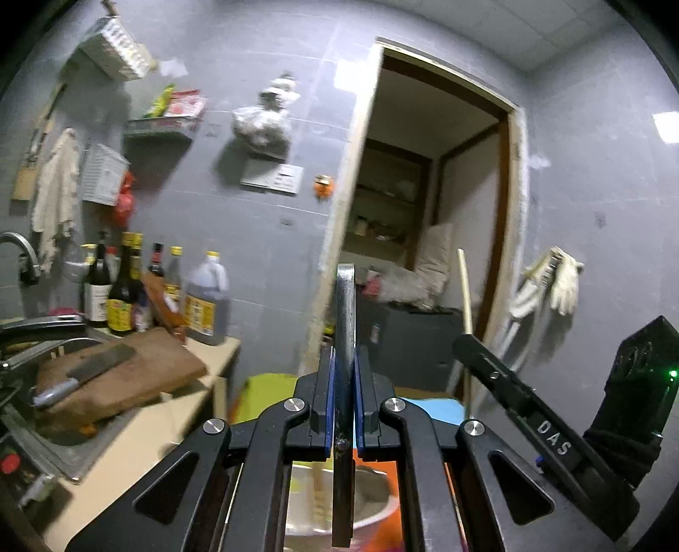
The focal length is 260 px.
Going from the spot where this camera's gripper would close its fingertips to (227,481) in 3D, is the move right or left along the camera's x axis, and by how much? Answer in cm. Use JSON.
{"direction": "left", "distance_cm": 3.3}

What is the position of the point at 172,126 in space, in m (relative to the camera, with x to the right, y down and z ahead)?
(-0.493, -0.469, 0.535)

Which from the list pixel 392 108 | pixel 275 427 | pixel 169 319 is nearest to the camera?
pixel 275 427

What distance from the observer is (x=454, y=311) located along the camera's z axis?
4.508 ft

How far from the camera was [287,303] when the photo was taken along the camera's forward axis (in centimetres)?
76.9

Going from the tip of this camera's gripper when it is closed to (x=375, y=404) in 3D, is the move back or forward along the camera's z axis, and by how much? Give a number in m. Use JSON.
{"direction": "back", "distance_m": 0.049}

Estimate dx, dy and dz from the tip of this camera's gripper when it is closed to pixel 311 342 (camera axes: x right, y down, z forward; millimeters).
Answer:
(-91, 138, 669)

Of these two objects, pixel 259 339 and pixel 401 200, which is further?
pixel 401 200

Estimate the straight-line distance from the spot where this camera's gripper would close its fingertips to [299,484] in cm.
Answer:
15.4

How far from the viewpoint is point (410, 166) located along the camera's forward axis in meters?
2.061

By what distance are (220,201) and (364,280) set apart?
1.469m

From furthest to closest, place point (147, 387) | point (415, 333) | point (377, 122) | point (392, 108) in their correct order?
point (377, 122) → point (392, 108) → point (415, 333) → point (147, 387)

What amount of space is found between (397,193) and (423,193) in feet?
0.743

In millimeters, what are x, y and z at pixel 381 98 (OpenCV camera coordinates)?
(300, -1389, 1541)

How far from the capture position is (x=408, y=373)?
126.8 centimetres

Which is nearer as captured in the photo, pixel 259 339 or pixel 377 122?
pixel 259 339

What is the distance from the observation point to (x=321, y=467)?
184 mm

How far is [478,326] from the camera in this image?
1.005 metres

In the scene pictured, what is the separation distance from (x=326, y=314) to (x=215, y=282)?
350 mm

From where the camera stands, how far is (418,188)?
2.054m

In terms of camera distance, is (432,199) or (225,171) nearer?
(225,171)

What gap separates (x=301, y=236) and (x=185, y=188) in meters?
0.413

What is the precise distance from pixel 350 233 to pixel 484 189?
1.116 m

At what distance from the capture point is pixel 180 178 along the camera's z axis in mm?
662

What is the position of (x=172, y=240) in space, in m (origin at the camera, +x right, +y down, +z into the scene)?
(-0.526, -0.144, 0.683)

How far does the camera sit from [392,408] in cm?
7.8

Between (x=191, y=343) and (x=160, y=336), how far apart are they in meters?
0.128
